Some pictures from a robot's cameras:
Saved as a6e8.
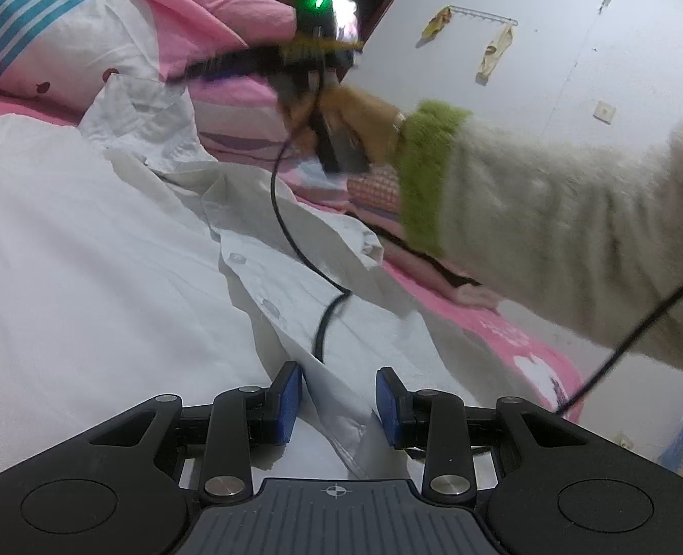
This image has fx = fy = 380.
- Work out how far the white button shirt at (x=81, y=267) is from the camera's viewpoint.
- The white button shirt at (x=81, y=267) lies at roughly 13.8 centimeters from the camera.
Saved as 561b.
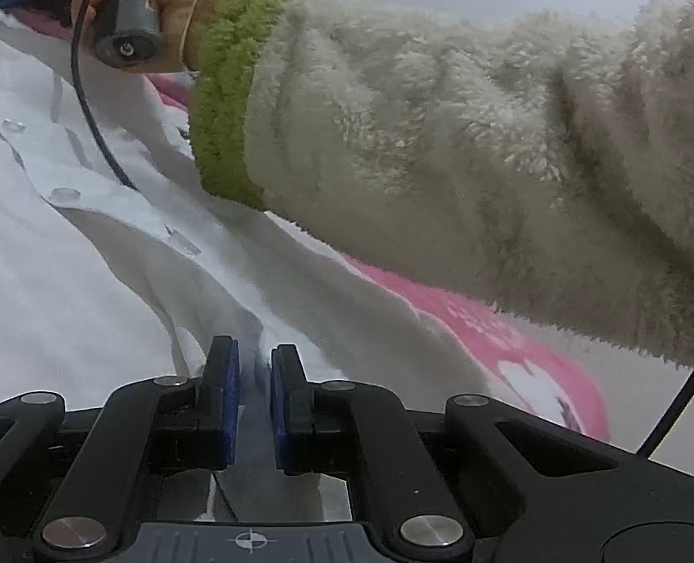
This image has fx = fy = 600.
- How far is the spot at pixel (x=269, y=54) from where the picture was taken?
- The spot at pixel (x=269, y=54) is at a depth of 27.5 centimeters.
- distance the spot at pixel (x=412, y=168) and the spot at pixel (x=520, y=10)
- A string stretched from the spot at pixel (x=412, y=168) to the spot at pixel (x=520, y=10) would measure 141.4 centimeters.
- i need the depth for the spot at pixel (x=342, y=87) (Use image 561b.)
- As far as I can tell, the spot at pixel (x=342, y=87) is 26.1 centimeters from the camera.
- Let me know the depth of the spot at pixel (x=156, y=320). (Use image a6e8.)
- The z-distance from the camera to the spot at pixel (x=156, y=320) is 13.6 centimeters.
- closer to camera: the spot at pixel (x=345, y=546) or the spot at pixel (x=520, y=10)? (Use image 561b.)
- Between the spot at pixel (x=345, y=546) and the spot at pixel (x=520, y=10), the lens is nearest to the spot at pixel (x=345, y=546).
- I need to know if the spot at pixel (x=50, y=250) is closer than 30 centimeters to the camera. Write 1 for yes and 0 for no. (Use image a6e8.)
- 1
